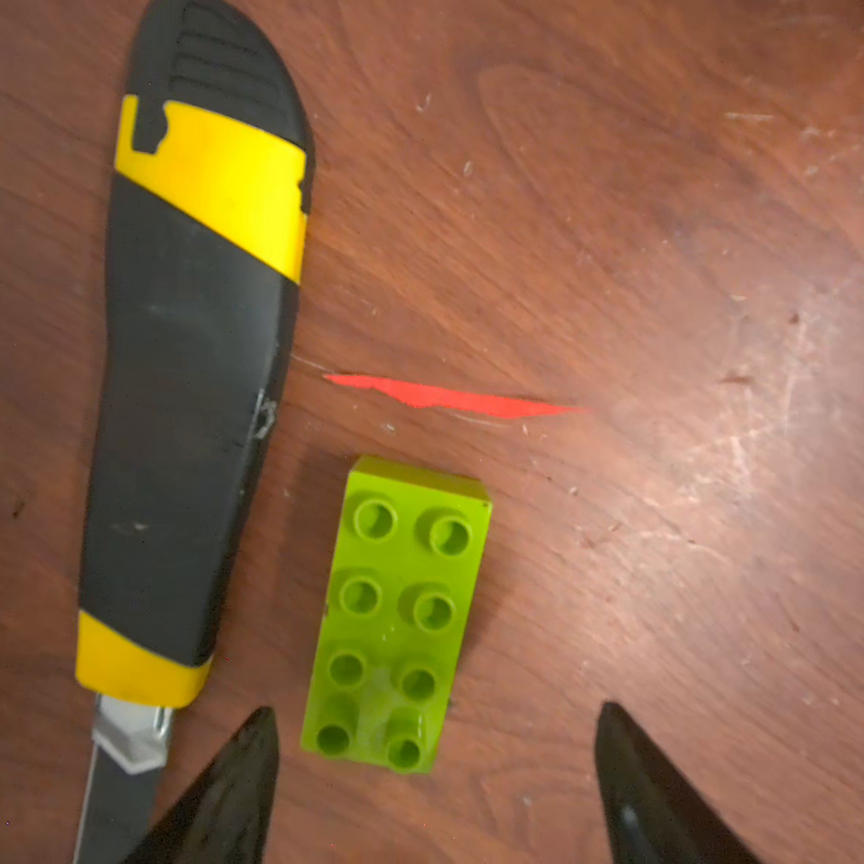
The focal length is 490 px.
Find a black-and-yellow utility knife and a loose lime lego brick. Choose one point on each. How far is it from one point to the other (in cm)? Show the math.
Black-and-yellow utility knife: at (196, 373), depth: about 10.4 cm
Loose lime lego brick: at (397, 613), depth: about 10.9 cm
Difference across the image: about 6.6 cm
Depth difference = 10.9 - 10.4 = 0.5 cm
Total distance = sqrt(difference across the image^2 + depth difference^2) = sqrt(6.6^2 + 0.5^2) = 6.6 cm
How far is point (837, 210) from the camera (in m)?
0.116
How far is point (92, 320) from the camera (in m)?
0.118
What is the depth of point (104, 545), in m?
0.111
